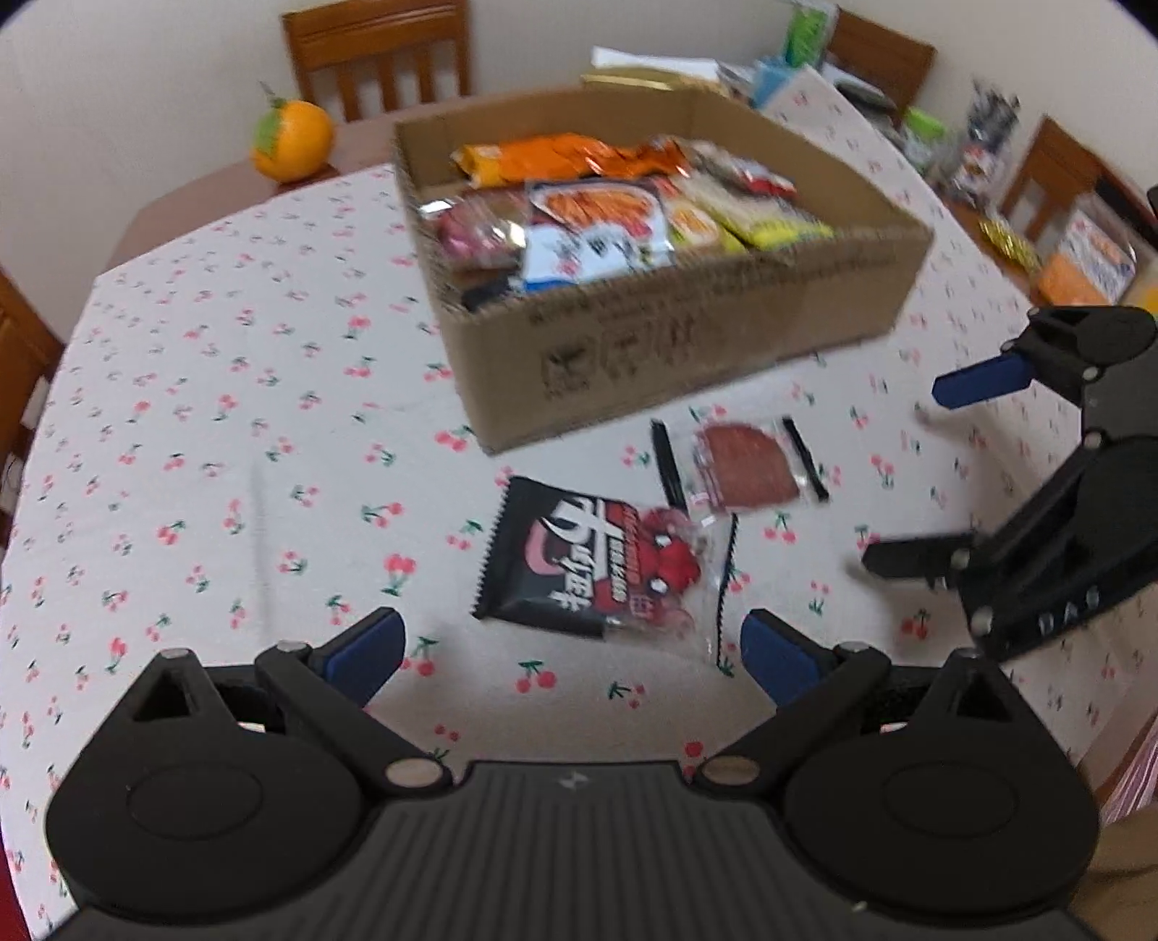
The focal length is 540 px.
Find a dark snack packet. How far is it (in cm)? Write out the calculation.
Location: (572, 563)
Opposite edges: (490, 545), (722, 589)
Size in pixels = sqrt((722 - 490)**2 + (589 - 545)**2) = 236 px
Actual size ~ 8.8 cm
Depth = focal length * actual size / size in pixels = 540 * 8.8 / 236 = 20.1 cm
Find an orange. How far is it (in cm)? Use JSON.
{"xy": [295, 135], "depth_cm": 34.5}
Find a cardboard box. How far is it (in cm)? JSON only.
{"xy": [544, 364], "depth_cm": 19.2}
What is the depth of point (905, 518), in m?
0.21
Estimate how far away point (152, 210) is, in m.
0.40
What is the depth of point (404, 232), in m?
0.32
